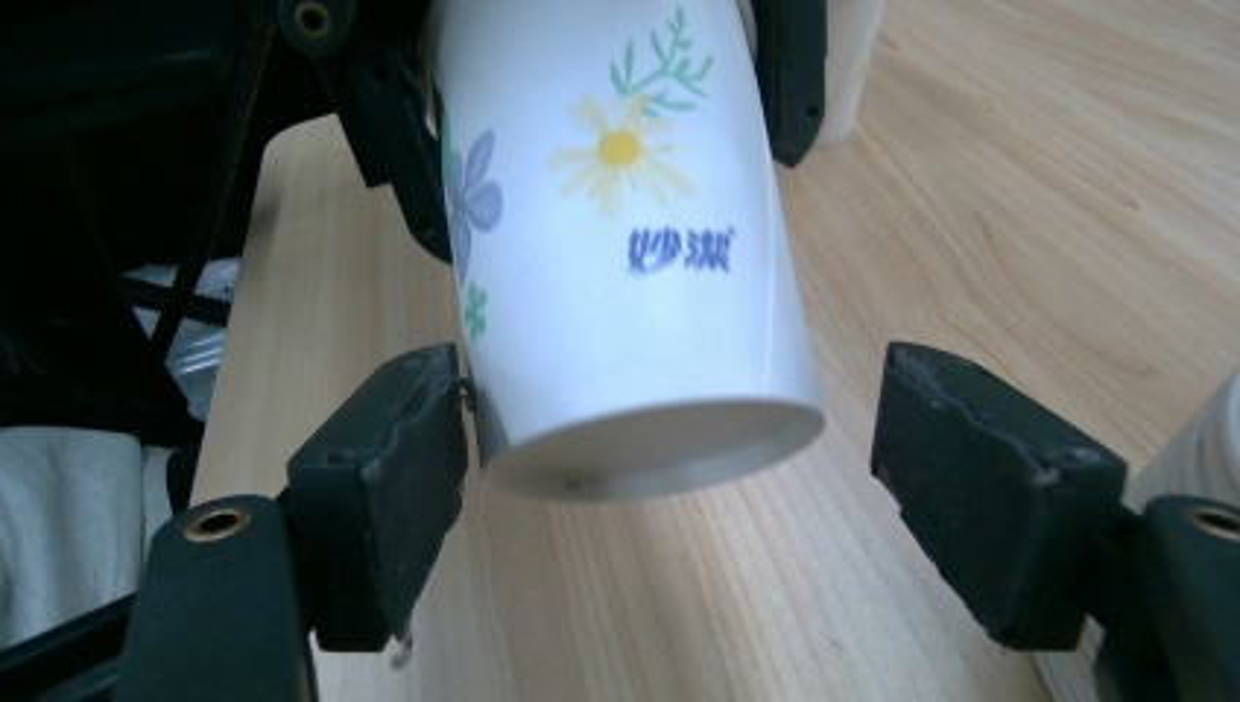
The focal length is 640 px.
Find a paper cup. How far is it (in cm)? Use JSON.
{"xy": [639, 349], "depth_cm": 8.6}
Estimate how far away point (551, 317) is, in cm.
9.0
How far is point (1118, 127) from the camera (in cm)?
30.5
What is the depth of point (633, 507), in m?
0.216
